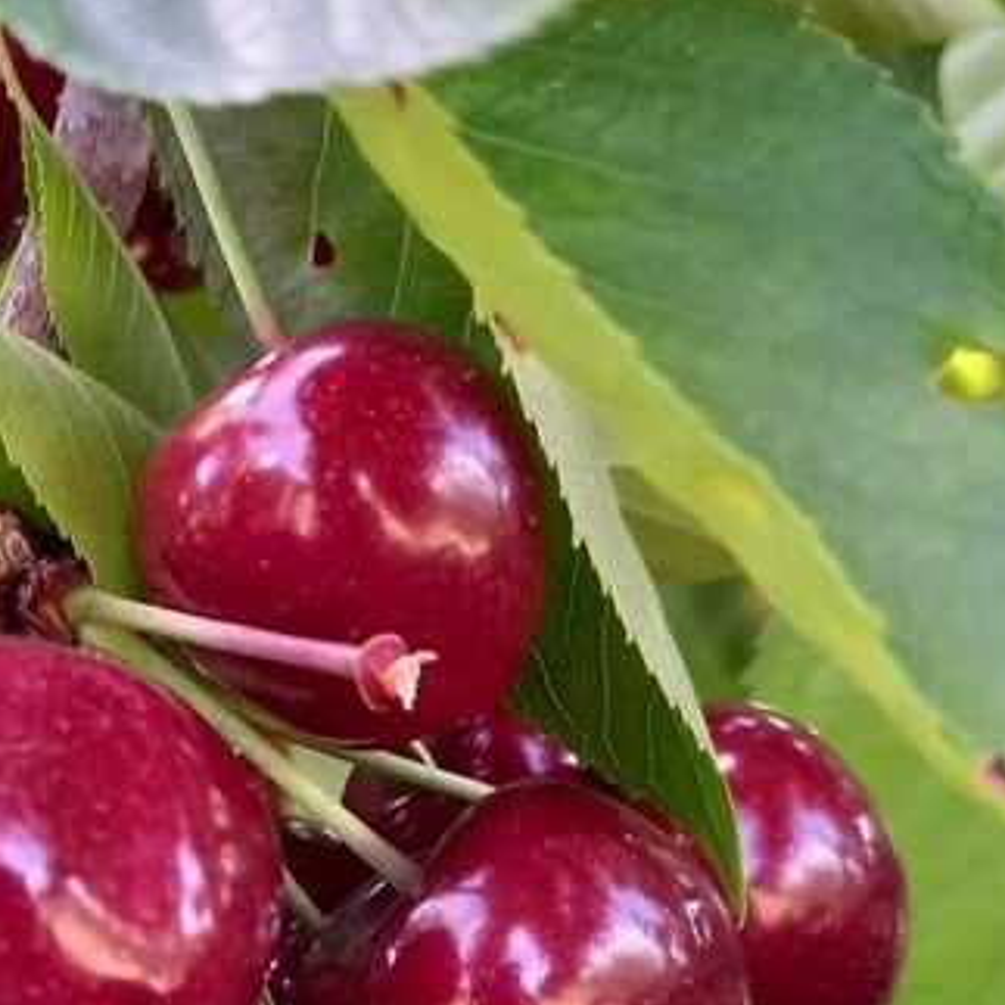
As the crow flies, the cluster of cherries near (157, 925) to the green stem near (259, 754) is 2 centimeters.
